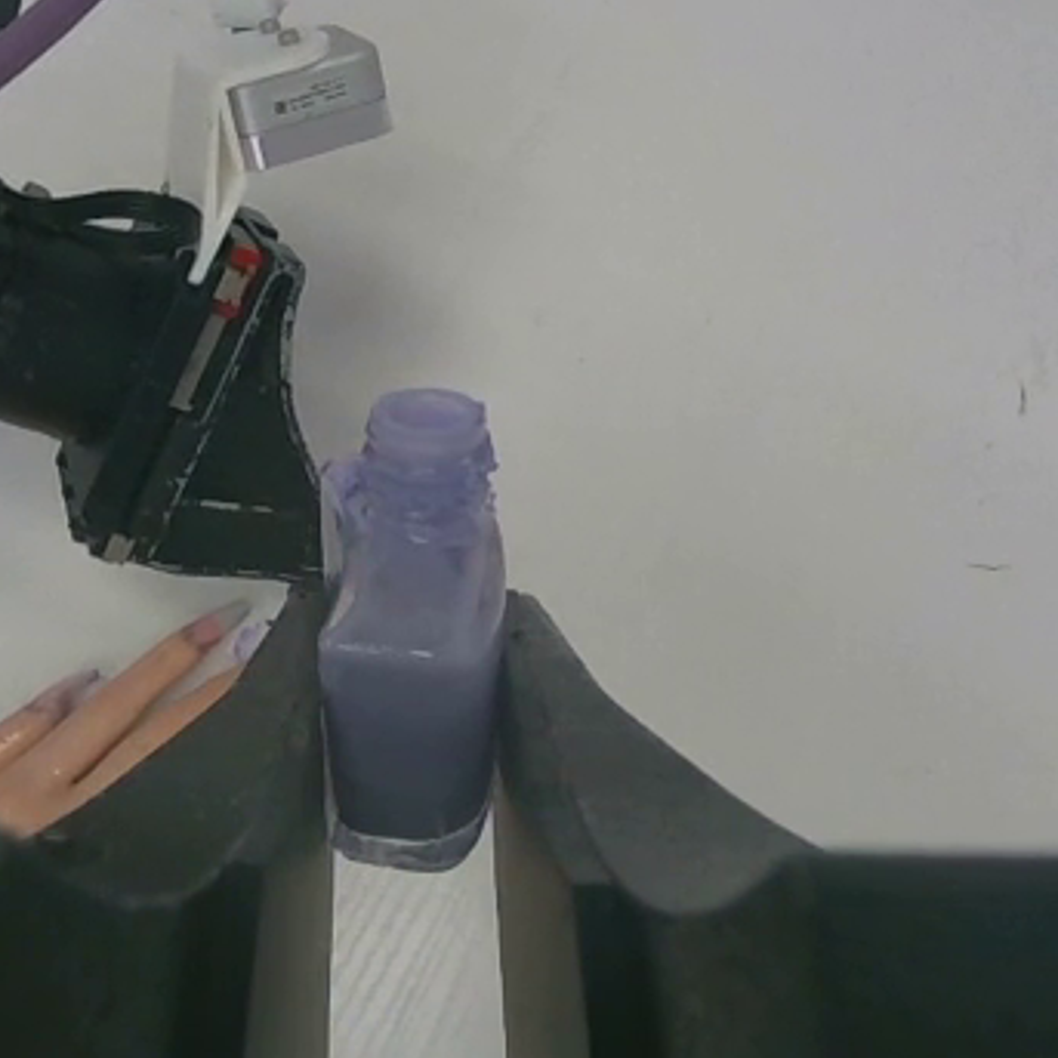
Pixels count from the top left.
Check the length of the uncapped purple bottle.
5.1 centimeters.

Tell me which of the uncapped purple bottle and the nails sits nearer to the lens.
The uncapped purple bottle.

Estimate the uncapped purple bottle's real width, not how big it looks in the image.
1.8 centimeters.

